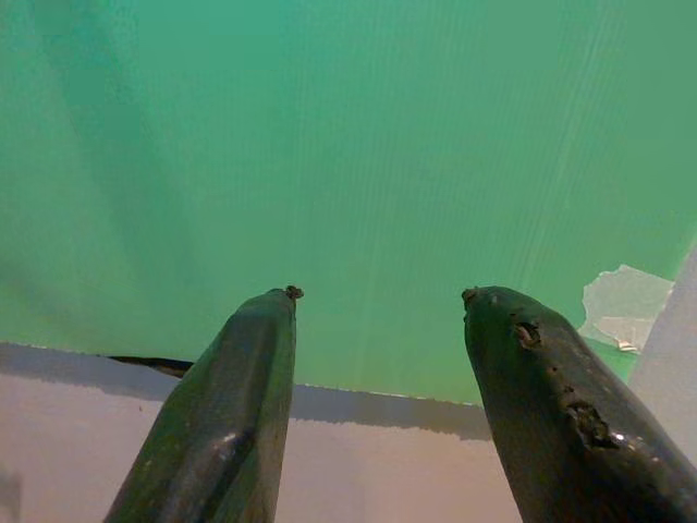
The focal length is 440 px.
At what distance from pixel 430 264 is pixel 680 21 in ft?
0.430

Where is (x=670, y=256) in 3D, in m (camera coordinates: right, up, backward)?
(0.146, 0.001, -0.197)

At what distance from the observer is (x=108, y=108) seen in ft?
0.619

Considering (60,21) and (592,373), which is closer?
(592,373)

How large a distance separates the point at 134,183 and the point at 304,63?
0.096 metres

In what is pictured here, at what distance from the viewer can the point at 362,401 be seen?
0.261m

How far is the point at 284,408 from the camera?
81 mm

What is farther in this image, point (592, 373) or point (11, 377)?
point (11, 377)

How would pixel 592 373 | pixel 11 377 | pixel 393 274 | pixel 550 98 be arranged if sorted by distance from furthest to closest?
pixel 11 377 > pixel 393 274 > pixel 550 98 > pixel 592 373

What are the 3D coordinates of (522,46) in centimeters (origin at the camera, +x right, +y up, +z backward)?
(6.7, 8.2, -16.7)

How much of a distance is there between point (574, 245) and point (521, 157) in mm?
49

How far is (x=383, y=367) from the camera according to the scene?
0.232 m

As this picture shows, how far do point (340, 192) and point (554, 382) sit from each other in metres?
0.144

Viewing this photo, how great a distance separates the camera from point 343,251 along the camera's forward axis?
20.7 cm

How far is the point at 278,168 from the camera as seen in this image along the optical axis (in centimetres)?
19.3

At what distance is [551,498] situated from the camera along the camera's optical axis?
0.065m

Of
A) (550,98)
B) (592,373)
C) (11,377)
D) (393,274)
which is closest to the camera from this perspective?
(592,373)

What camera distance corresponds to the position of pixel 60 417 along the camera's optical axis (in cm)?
29.1

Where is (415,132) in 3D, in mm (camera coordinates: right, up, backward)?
(28, 53, -183)

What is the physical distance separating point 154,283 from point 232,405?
0.594 ft

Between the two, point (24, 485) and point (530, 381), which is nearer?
point (530, 381)

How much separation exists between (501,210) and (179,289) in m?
0.161

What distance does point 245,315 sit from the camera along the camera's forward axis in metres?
0.079
